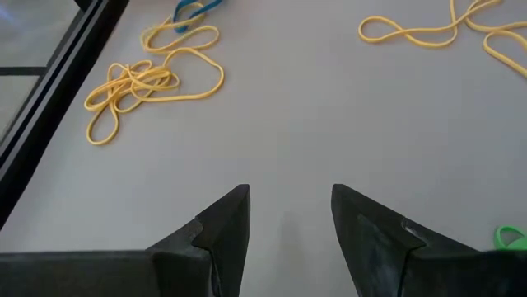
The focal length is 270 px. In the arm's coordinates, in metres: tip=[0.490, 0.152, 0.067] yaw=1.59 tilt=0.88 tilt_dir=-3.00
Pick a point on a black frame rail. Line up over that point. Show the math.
Black frame rail: pixel (30, 132)
Spot straight below the gripper: (298, 234)
Gap right in the image ≈ -0.211 m
Gap up in the image ≈ 0.084 m
Image right, in the arm's axes = (cos(yaw), sin(yaw)) = (cos(1.59), sin(1.59)) = (-0.019, 1.000)
Image up, in the arm's axes = (-sin(yaw), cos(yaw)) = (-1.000, -0.019)
Move = gap right × image right + gap up × image up = -0.211 × (-0.019, 1.000) + 0.084 × (-1.000, -0.019) = (-0.080, -0.213) m
Target = tip + move = (0.490, 0.152) + (-0.080, -0.213) = (0.410, -0.061) m
Distance to move = √((-0.080)² + (-0.213)²) = 0.228 m
Lined up to begin with (within 0.02 m)? 0.228 ≥ 0.02, so no
